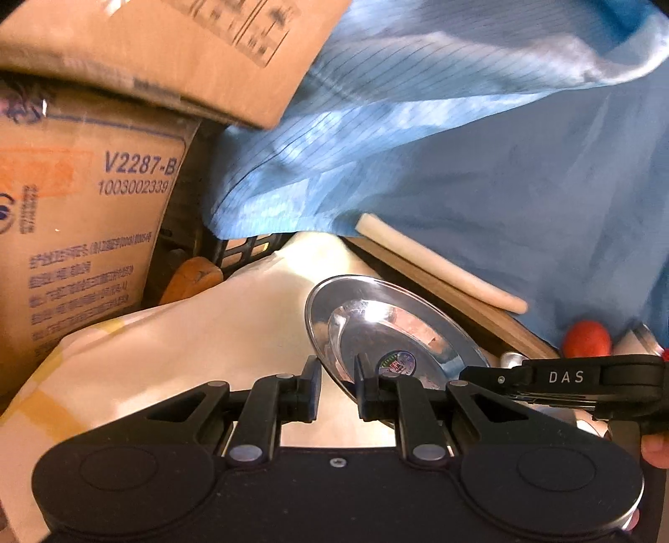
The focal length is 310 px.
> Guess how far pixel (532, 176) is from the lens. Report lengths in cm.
Close to 29.4 cm.
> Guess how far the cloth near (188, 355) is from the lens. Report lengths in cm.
Close to 15.9 cm.
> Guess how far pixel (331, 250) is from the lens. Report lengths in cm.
Close to 34.2 cm.
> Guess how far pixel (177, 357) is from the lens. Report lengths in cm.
Close to 15.2 cm.
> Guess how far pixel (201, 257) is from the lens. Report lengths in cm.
Close to 20.8 cm.
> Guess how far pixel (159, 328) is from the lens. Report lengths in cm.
Close to 15.2 cm.
